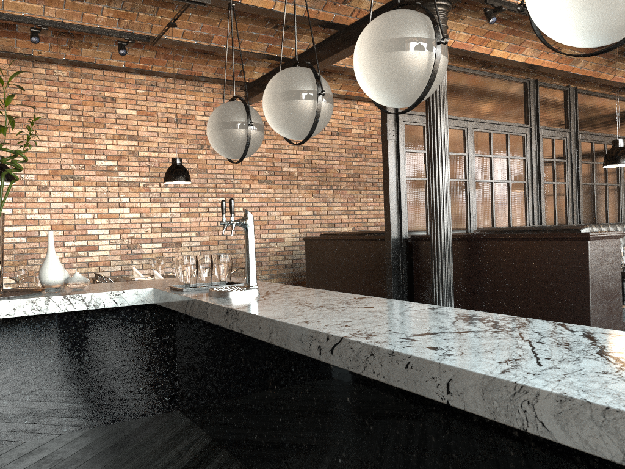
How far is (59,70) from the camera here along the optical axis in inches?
280

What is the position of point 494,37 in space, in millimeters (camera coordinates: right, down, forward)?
(2316, -2511, 6904)

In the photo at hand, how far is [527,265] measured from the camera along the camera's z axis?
177 inches

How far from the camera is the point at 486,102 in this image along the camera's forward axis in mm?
6521

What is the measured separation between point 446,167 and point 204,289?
2.66 m

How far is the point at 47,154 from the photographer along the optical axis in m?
7.01

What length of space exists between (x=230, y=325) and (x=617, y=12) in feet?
6.17

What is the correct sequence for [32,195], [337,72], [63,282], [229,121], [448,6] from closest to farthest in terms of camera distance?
1. [229,121]
2. [63,282]
3. [448,6]
4. [32,195]
5. [337,72]

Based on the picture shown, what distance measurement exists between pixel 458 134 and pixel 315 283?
2685 millimetres

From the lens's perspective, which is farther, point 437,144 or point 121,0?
point 121,0

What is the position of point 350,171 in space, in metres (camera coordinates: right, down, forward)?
(0.67, -1.11, 9.54)

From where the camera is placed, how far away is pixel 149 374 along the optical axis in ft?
12.2

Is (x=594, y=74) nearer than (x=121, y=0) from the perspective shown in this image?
No

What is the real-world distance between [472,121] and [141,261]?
4.77 metres

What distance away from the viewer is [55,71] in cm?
706

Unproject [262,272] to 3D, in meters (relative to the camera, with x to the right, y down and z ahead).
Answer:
(-0.79, 0.61, 8.62)

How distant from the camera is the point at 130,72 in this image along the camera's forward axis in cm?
756

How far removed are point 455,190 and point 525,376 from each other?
523 cm

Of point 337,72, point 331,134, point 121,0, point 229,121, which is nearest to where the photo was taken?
point 229,121

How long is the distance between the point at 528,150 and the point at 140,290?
5.34 meters

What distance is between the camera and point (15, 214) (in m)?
6.82

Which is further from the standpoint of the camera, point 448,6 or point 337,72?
point 337,72

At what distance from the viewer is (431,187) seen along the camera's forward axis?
16.3 ft
